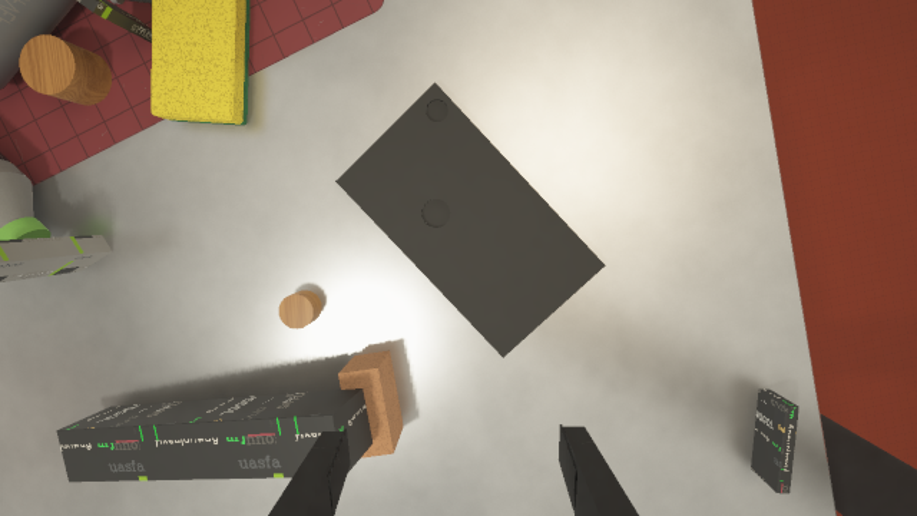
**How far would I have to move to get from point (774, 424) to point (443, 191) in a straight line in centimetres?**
Around 30.9 cm

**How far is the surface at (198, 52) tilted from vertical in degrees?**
Around 90°

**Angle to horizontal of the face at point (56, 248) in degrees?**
Around 89°

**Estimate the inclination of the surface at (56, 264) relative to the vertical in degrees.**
Around 0°

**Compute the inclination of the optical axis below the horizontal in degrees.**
Around 84°

